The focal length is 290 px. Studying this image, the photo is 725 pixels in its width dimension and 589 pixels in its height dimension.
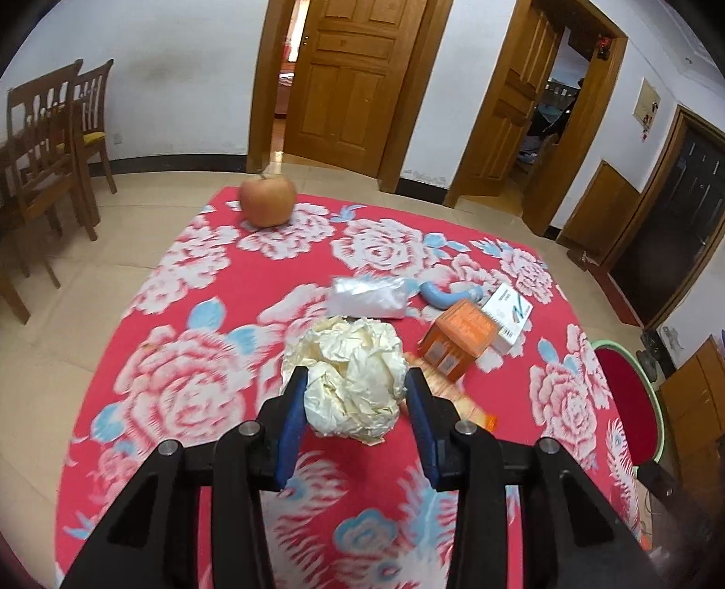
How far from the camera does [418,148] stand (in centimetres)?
157.0

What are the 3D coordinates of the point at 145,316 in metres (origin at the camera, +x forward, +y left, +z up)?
(0.196, 0.191, -0.018)

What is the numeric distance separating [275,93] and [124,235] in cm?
122.6

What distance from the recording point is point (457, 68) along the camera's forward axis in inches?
46.26

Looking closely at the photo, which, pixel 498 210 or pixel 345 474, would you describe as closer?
pixel 345 474

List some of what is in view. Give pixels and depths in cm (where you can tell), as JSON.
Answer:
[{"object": "red flowered tablecloth", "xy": [189, 356], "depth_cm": 18.5}, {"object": "apple", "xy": [268, 199], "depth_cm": 28.7}, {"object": "orange box", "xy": [460, 340], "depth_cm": 19.8}, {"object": "clear plastic bag", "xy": [370, 299]}]

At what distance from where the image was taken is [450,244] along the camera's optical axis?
38.5cm

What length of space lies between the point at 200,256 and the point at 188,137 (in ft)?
5.79

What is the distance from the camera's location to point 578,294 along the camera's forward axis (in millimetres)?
1532

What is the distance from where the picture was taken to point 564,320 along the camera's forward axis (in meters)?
0.33

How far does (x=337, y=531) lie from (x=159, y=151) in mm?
2193

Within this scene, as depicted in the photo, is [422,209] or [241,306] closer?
[241,306]

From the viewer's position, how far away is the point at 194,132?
4.469ft

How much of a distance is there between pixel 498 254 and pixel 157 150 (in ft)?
6.93

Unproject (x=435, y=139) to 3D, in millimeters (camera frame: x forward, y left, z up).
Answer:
(1519, -447, 956)

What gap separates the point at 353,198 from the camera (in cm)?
161.1

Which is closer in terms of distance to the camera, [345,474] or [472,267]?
[345,474]

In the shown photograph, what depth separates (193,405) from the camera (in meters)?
0.16
